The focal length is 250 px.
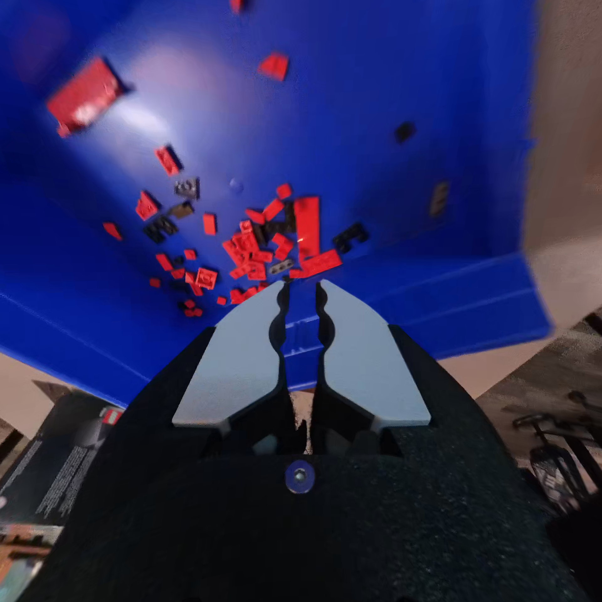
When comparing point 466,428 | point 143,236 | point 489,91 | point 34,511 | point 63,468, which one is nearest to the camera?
point 466,428

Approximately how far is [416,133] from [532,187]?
0.299 feet

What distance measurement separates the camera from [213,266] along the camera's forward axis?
0.734 ft

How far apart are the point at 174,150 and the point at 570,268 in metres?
0.310

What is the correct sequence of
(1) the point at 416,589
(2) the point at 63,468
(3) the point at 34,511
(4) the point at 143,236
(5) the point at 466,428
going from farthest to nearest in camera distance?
(2) the point at 63,468, (3) the point at 34,511, (4) the point at 143,236, (5) the point at 466,428, (1) the point at 416,589

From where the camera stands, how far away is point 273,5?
119mm

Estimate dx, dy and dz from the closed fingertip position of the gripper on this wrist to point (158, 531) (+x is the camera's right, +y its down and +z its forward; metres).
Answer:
(-0.024, 0.048, -0.101)

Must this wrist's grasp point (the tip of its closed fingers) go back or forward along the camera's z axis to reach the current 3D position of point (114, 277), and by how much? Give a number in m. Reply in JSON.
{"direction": "forward", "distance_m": 0.075}

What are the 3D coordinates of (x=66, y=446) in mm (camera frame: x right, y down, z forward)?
(-318, 196, 342)

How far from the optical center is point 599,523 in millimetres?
468

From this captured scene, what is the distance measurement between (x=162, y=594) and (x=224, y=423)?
0.096 feet

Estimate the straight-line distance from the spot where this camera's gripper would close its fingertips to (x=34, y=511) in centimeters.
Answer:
43.0

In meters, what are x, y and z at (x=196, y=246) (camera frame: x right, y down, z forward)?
(-0.087, -0.045, 0.211)

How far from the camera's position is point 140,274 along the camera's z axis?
23.2 centimetres

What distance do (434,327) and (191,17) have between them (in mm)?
204

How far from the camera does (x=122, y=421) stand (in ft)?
0.210

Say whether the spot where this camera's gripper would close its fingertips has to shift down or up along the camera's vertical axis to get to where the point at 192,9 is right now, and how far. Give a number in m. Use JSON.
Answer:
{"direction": "up", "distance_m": 0.133}

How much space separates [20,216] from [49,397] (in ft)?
1.133

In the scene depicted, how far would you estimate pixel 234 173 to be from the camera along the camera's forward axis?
0.553 feet

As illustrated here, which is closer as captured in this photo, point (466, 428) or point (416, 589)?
point (416, 589)

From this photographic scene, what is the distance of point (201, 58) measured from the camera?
0.134m

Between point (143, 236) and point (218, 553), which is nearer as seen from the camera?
point (218, 553)

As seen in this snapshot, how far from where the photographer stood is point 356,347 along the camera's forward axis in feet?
0.279

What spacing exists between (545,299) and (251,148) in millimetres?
274

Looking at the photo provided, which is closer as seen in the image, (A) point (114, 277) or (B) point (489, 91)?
(B) point (489, 91)

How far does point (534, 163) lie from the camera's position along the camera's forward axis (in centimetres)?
16.0

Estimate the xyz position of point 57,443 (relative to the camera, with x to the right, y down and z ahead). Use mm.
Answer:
(-326, 191, 338)
